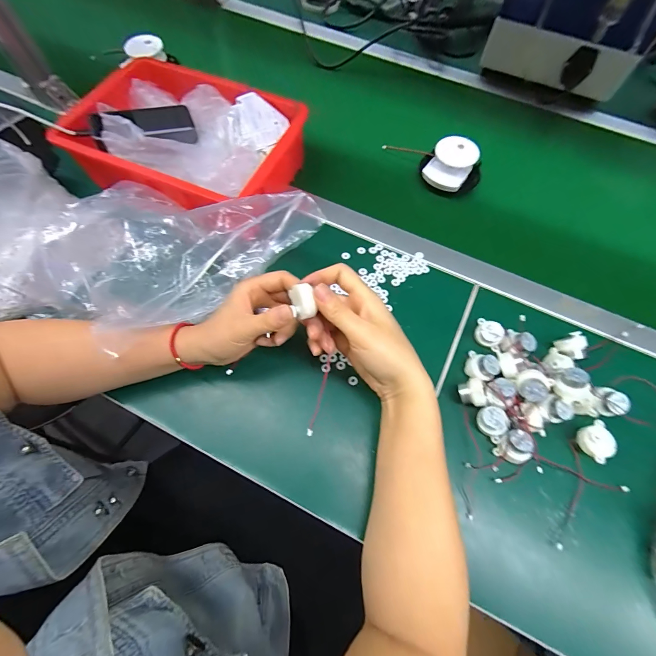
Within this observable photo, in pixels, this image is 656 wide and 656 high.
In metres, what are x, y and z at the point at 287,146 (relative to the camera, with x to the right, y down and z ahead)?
(-0.051, -0.234, 0.422)

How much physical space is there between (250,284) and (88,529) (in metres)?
0.26

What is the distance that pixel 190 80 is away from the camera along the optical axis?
1.618ft

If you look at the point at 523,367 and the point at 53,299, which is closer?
the point at 523,367

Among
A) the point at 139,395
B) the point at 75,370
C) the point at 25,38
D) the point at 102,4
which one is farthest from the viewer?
the point at 102,4

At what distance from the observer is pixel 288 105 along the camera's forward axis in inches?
18.28

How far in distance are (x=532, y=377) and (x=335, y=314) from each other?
0.778ft

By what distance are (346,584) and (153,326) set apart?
42.4cm

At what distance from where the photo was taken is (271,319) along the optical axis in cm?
29.9

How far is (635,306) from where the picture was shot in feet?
1.78

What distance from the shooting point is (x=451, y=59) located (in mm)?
639

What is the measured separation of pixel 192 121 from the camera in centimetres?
47.2

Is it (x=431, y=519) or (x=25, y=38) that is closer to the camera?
(x=431, y=519)

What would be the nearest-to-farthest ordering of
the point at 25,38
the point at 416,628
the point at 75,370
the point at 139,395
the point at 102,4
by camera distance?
1. the point at 416,628
2. the point at 75,370
3. the point at 139,395
4. the point at 25,38
5. the point at 102,4

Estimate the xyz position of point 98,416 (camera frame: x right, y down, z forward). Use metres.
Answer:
(-0.746, 0.288, 1.070)

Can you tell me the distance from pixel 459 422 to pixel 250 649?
33.3 cm

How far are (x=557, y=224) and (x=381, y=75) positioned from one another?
43.6 centimetres

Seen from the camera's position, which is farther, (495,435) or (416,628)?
(495,435)

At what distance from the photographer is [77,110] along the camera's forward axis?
1.443ft

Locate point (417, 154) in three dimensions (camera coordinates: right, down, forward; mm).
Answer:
(144, -275, 514)

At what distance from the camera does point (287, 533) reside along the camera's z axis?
1.521 ft

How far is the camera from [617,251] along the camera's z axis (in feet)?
1.80

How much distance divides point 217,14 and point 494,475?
41.38 inches
